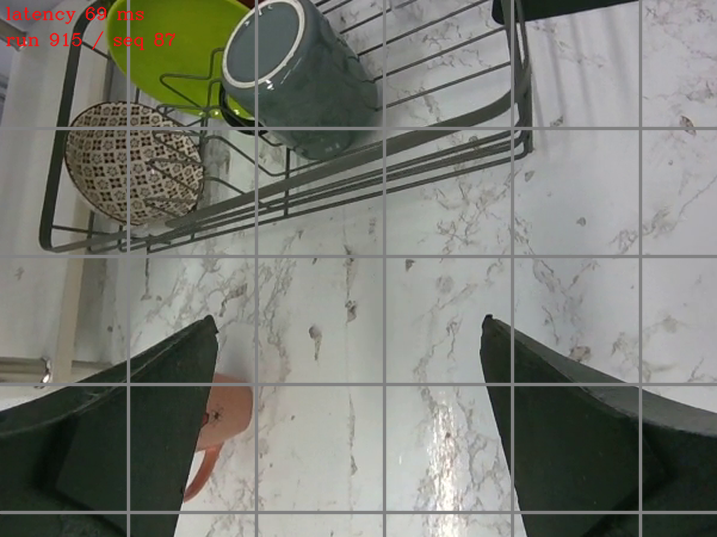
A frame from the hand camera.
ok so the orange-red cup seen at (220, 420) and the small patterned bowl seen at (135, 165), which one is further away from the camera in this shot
small patterned bowl
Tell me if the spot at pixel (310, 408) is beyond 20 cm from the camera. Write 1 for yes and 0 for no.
1
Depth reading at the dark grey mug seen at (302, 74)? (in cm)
30.1
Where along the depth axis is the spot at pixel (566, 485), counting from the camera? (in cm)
9.1
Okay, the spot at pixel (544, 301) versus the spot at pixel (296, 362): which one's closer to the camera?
spot at pixel (544, 301)
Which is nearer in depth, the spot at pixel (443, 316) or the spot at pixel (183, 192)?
spot at pixel (443, 316)
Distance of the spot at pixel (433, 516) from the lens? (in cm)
29.7
